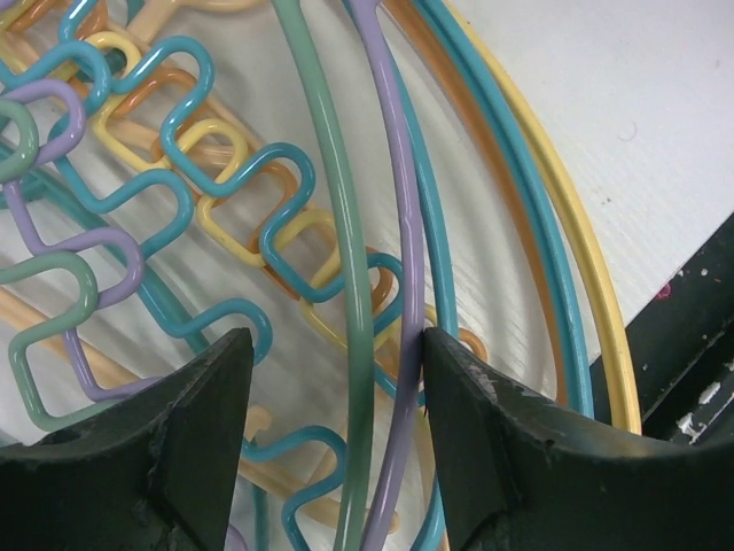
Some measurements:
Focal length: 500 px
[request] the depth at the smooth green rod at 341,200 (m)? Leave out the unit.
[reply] 0.148
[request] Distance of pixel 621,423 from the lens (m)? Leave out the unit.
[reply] 0.186
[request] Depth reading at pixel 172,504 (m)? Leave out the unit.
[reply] 0.076
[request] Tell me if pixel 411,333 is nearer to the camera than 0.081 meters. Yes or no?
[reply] No.
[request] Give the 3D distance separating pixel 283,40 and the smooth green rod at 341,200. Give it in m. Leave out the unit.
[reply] 0.096
